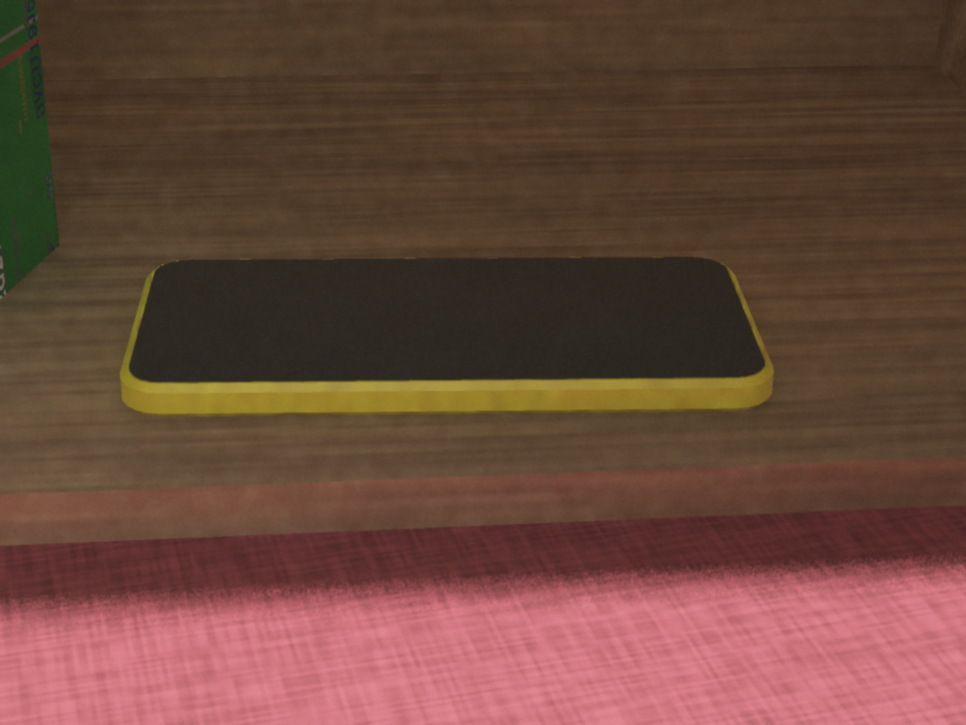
camera-nearest of point (346, 713) and the phone seen at (443, 337) = point (346, 713)
closer one (point (507, 193), point (679, 410)) = point (679, 410)
est. distance point (482, 77) to the phone seen at (443, 337) (centimeters) = 21.4
Distance (point (256, 429), point (679, 410)) (centimeters) = 9.2
